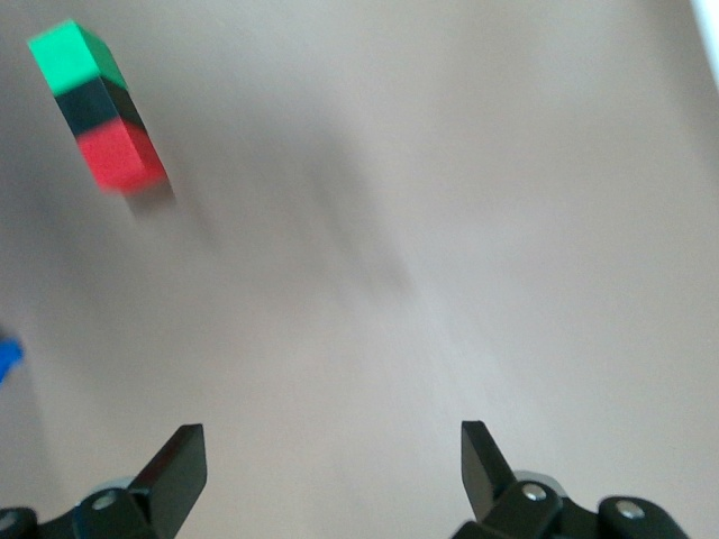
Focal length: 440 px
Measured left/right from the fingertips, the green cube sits 17.8 centimeters left.
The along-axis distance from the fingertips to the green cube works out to 14.2 centimeters.
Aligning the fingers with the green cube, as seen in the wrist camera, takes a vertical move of 18.6 centimeters up.
